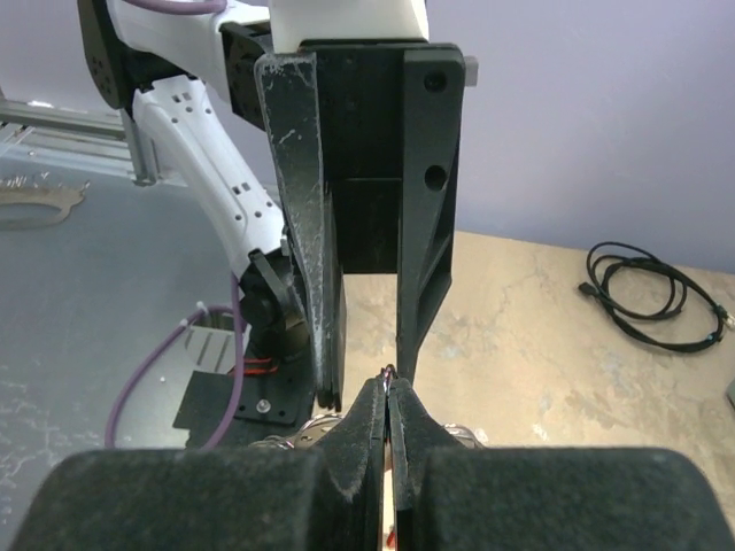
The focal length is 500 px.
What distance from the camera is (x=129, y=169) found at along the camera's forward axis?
2.497 ft

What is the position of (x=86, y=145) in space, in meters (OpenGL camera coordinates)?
(-0.433, 0.201, -0.793)

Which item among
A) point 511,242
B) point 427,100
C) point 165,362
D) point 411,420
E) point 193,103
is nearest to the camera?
point 411,420

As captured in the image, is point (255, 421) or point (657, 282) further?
point (657, 282)

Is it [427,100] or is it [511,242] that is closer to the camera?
[427,100]

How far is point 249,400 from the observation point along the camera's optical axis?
51.4 centimetres

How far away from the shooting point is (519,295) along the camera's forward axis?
0.68 metres

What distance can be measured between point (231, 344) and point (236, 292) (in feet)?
0.32

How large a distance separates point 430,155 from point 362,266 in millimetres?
74

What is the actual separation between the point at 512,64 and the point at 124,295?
54.4 centimetres

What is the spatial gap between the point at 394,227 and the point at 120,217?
0.58 metres

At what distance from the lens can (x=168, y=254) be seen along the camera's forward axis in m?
0.65

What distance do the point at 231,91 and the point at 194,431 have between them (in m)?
0.32

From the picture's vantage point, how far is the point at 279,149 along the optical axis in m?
0.18

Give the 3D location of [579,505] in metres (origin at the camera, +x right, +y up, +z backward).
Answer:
(0.014, -0.016, -0.033)

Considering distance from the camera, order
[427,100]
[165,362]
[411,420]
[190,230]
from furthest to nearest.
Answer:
[190,230] > [165,362] > [427,100] > [411,420]

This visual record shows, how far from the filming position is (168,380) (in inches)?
20.60

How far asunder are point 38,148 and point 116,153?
110mm

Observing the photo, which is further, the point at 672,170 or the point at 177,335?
the point at 672,170

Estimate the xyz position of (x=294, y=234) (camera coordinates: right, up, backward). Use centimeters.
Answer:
(-2.6, 1.5, -18.2)

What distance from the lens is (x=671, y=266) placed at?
739mm

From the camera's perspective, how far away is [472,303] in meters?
0.66

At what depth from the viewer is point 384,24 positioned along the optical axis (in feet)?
0.60
